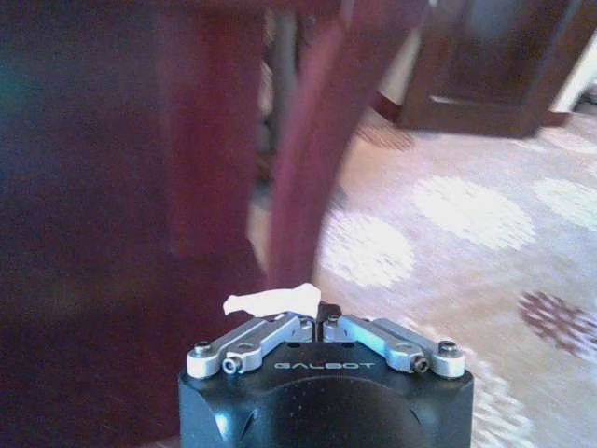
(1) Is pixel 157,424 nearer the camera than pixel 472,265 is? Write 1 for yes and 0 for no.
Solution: 1
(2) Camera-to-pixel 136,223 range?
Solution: 30.6 inches, roughly.
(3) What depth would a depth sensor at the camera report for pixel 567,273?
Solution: 44.4 inches from the camera.
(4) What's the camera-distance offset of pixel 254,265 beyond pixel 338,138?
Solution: It's 19.9 inches farther away.
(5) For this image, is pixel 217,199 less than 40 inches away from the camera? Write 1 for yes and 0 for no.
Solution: 1
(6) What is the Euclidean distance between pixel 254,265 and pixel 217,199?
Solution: 7.3 inches
